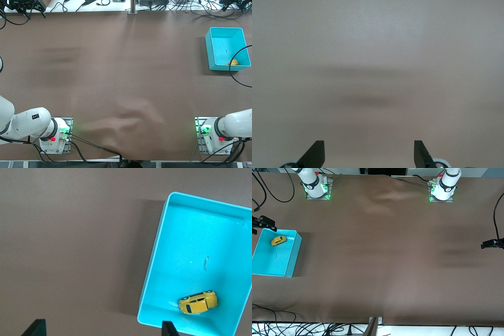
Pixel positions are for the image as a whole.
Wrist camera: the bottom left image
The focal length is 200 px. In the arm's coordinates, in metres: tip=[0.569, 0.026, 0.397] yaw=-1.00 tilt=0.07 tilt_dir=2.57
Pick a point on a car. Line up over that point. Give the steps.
Car: at (199, 302)
Where the gripper would land: (123, 253)
Gap right in the image ≈ 0.209 m
Gap up in the image ≈ -0.133 m
Image right, in the arm's axes = (cos(yaw), sin(yaw)) = (cos(-1.00), sin(-1.00)) = (0.540, -0.841)
Image up, in the arm's axes = (-sin(yaw), cos(yaw)) = (0.841, 0.540)
Move = gap right · image right + gap up · image up = 0.209 · (0.540, -0.841) + (-0.133) · (0.841, 0.540) = (0.001, -0.248) m
New position = tip + move = (0.569, 0.026) + (0.001, -0.248) = (0.570, -0.222) m
Distance to move = √(0.001² + (-0.248)²) = 0.248 m
Lined up before moving (within 0.02 m)? 0.248 ≥ 0.02, so no
